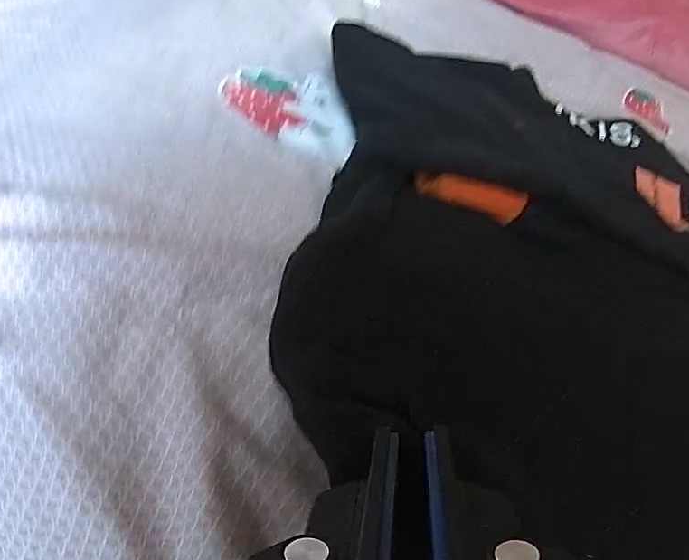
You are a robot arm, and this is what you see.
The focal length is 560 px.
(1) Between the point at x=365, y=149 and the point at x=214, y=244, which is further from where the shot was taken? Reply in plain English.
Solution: The point at x=365, y=149, by depth.
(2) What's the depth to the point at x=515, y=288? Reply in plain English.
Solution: Around 218 millimetres.
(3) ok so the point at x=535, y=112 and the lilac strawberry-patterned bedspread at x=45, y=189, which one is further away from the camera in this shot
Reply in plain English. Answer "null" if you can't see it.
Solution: The point at x=535, y=112, I'd say.
